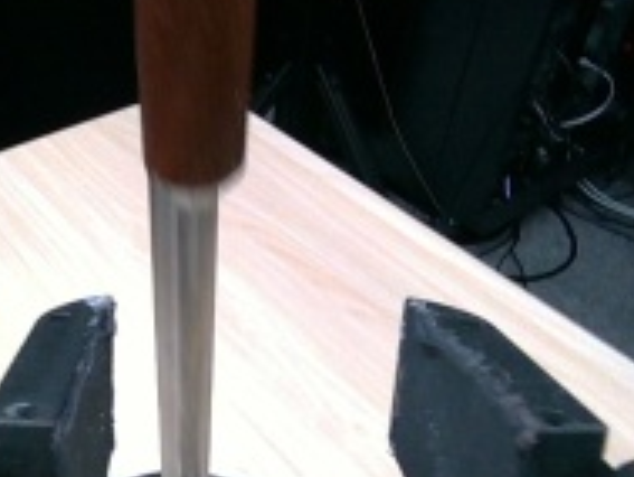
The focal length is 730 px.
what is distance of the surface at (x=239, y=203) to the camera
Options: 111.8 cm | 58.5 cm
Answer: 58.5 cm
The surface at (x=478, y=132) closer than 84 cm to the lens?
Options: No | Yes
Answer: No
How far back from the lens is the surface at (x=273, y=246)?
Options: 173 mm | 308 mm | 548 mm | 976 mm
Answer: 548 mm
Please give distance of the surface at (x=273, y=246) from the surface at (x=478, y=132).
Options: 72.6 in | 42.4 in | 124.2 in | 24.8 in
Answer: 42.4 in
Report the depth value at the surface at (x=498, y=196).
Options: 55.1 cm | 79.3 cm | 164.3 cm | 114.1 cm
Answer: 164.3 cm
